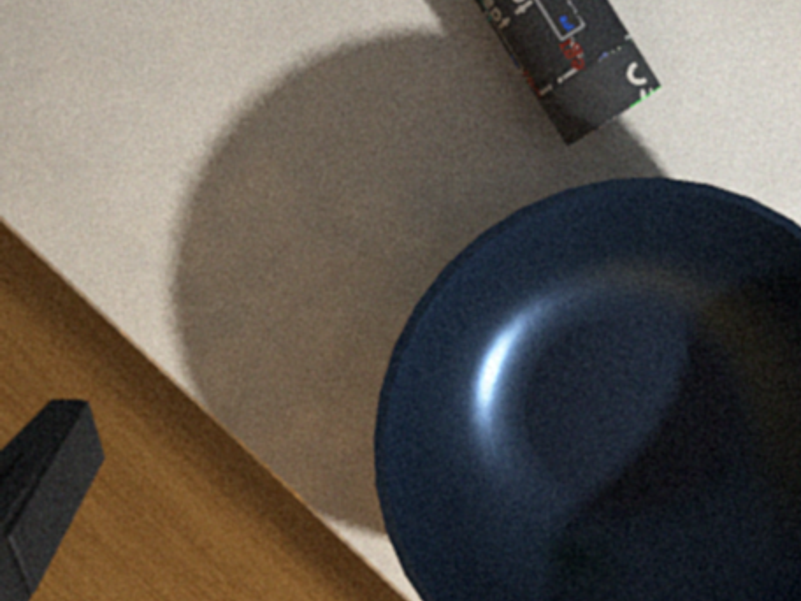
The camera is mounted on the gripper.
Which one's closer to the fingers, the point at (791, 86) or the bowl near (635, 443)?
The bowl near (635, 443)
Can you tell me the distance from the gripper's fingers to the battery near (557, 25)?
~0.152 m
Ignoring left-right and up-down, how far ahead of the fingers along the approach axis is the point at (489, 50)?
~0.177 m
